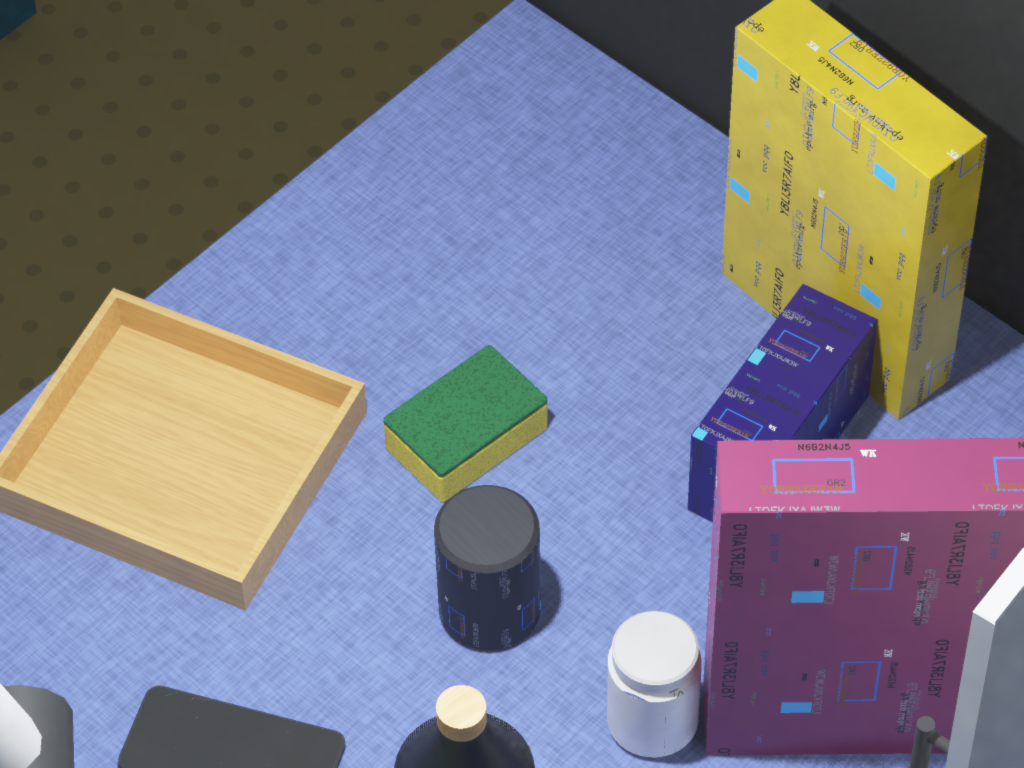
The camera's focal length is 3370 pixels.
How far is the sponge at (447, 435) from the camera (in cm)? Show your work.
Physical span ≈ 11.2 cm
Opposite edges: (404, 466), (526, 379)
Apparent span = sqrt((526 - 404)^2 + (466 - 379)^2) = 150 px
Depth = focal length * physical span / apparent span = 3370 * 11.2 / 150 = 251.6 cm
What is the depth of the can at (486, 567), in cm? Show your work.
Physical span ≈ 7.2 cm
Opposite edges: (436, 569), (539, 566)
Apparent span = sqrt((539 - 436)^2 + (569 - 566)^2) = 103 px
Depth = focal length * physical span / apparent span = 3370 * 7.2 / 103 = 235.6 cm
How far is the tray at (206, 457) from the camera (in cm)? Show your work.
Physical span ≈ 22.1 cm
Opposite edges: (42, 391), (312, 500)
Apparent span = sqrt((312 - 42)^2 + (500 - 391)^2) = 291 px
Depth = focal length * physical span / apparent span = 3370 * 22.1 / 291 = 255.9 cm
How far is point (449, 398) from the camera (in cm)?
250.0
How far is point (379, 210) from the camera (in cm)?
265.8
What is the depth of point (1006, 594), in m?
1.82
